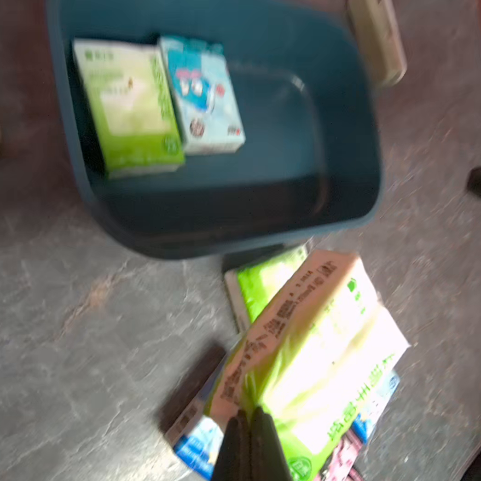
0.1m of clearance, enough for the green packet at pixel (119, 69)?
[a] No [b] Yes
b

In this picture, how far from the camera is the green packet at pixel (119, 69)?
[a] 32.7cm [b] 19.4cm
b

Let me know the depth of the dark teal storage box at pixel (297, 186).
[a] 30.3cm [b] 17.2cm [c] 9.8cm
a

